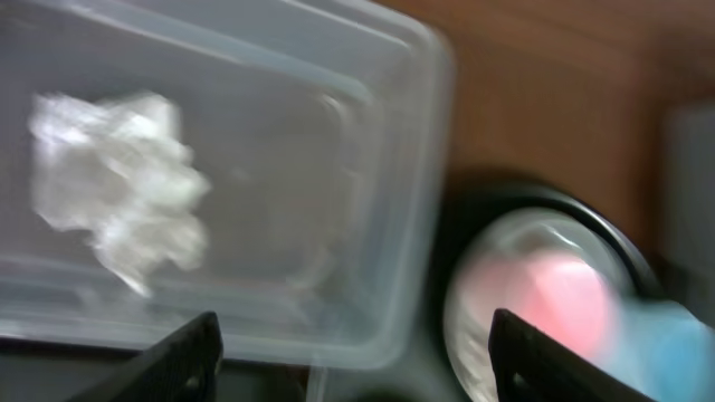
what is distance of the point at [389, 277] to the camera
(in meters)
~0.30 meters
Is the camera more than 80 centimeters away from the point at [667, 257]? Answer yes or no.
No
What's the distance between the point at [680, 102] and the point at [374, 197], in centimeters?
~39 centimeters
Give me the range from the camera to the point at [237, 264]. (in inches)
~10 inches
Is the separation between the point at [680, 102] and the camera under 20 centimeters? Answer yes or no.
No
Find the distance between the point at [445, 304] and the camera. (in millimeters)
~305 millimeters
